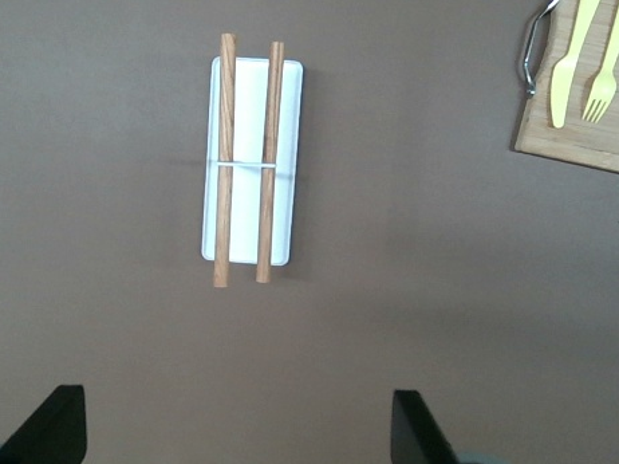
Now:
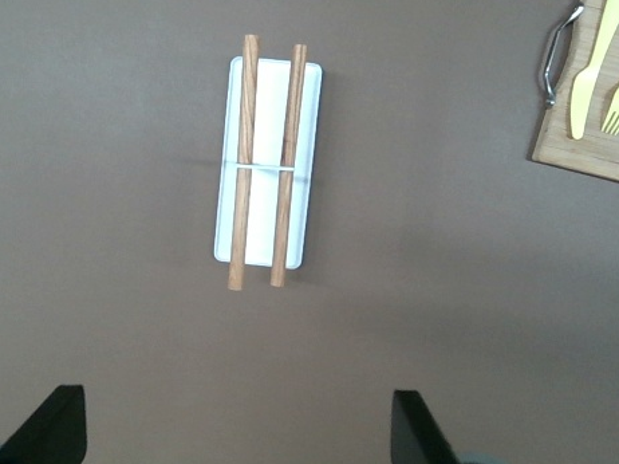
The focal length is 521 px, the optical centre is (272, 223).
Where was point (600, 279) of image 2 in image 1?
[587, 267]
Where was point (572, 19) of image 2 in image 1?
[549, 9]
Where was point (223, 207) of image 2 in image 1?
[208, 206]
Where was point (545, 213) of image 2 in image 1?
[530, 203]
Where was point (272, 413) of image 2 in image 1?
[265, 410]
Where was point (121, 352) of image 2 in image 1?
[112, 353]
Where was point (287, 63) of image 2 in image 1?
[265, 61]
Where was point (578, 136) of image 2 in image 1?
[559, 124]
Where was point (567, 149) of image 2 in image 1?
[549, 138]
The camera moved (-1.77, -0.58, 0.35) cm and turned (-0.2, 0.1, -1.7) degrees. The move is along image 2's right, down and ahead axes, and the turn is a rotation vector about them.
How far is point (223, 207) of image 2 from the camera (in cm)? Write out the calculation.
Match in image 1: (208, 206)
Lens distortion: small
With the camera's turn undone = (208, 206) rotated by (0.2, -0.1, 1.7) degrees = (208, 202)
Parallax in x = 208 − 223 = -15 px
Pixels from centre = 208 − 272 = -64 px
Depth = (focal length × move right − pixels from centre × move ahead) / parallax = (521 × (-1.77) − (-64) × 0.35) / (-15) = (-922.17 − (-22.4)) / (-15) = -899.77 / (-15) = 60.0 cm
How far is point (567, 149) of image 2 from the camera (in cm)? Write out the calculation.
Match in image 1: (549, 138)
Lens distortion: small
With the camera's turn undone = (549, 138) rotated by (0.2, -0.1, 1.7) degrees = (550, 144)
Parallax in x = 550 − 567 = -17 px
Pixels from centre = 550 − 272 = 278 px
Depth = (focal length × move right − pixels from centre × move ahead) / parallax = (521 × (-1.77) − 278 × 0.35) / (-17) = (-922.17 − 97.3) / (-17) = -1019.47 / (-17) = 60.0 cm
